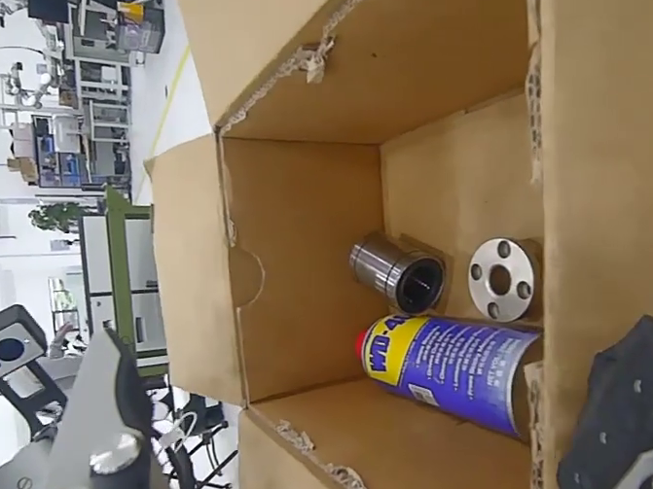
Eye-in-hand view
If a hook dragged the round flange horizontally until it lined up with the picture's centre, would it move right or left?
Left.
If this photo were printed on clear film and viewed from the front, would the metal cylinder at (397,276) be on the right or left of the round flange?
Left.
